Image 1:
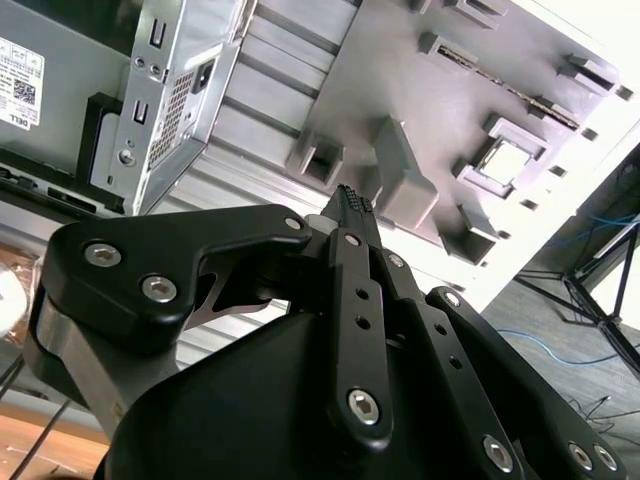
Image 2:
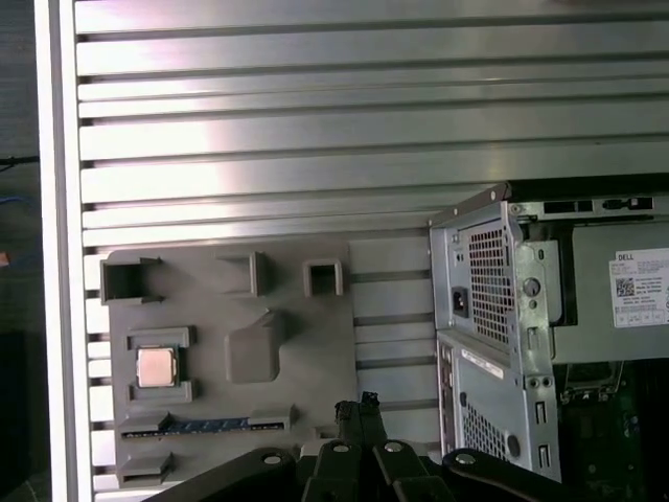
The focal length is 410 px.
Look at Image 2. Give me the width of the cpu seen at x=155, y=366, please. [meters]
The breadth of the cpu seen at x=155, y=366 is about 0.034 m.
